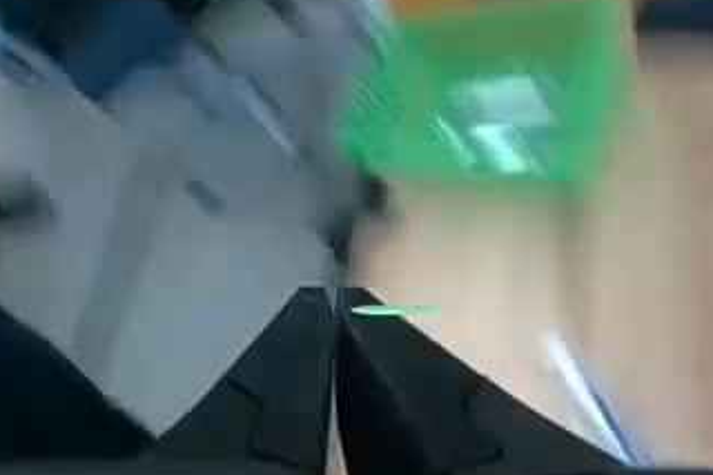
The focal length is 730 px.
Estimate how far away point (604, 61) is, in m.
0.39
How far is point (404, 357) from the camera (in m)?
0.08
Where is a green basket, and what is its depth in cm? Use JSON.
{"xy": [489, 90], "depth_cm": 46.2}
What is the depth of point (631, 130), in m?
0.39
